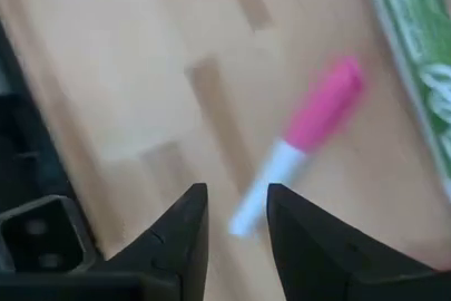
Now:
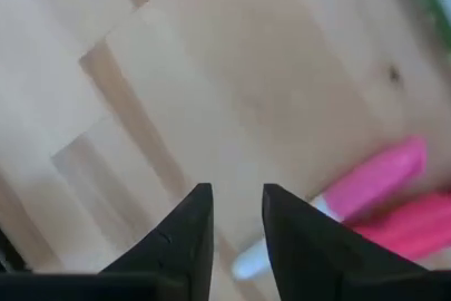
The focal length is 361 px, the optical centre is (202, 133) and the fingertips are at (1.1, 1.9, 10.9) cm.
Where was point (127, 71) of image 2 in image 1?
[232, 91]
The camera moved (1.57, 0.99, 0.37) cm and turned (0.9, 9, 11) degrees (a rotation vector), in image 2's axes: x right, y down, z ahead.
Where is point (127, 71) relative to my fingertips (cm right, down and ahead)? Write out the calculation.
Match in image 1: (232, 91)
Lens distortion: small
Corrected for the turn = (232, 91) rotated by (-0.9, -9, -11) degrees = (167, 97)
Disparity in x = 167 - 127 = 40 px
Pixels from centre = 167 - 202 = -35 px
Depth = (focal length × move right - pixels from centre × move ahead) / disparity = (361 × 1.57 - (-35) × 0.37) / 40 = (566.77 - (-12.95)) / 40 = 579.72 / 40 = 14.5 cm
Right of the camera = (x - centre x) × depth / focal length = (127 - 202) × 14.5 / 361 = -3.0 cm
Down from the camera = (y - centre y) × depth / focal length = (71 - 133) × 14.5 / 361 = -2.5 cm
From the fingertips = (right, down, depth) - fingertips = (-3.0, -2.5, 14.5) - (1.1, 1.9, 10.9) = (-4.1, -4.4, 3.6) cm
Would closing now pinch that exact spot? no
